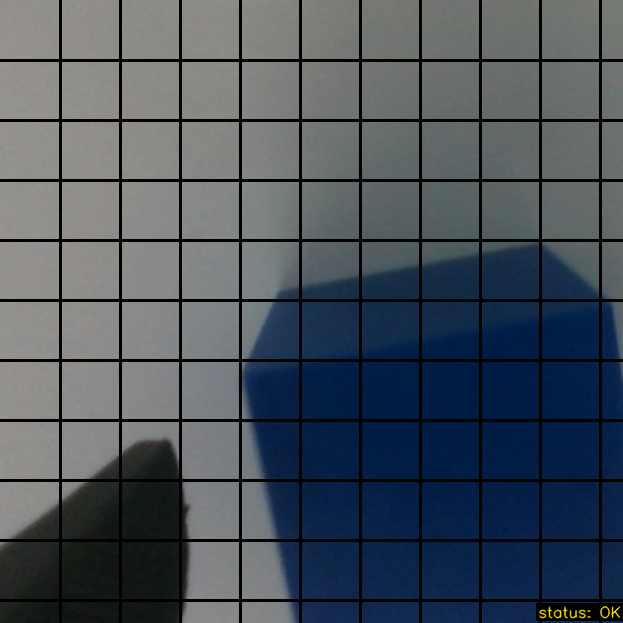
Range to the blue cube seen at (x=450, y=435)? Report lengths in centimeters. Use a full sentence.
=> In camera coordinates, the blue cube seen at (x=450, y=435) has a depth of 14.0 centimeters.
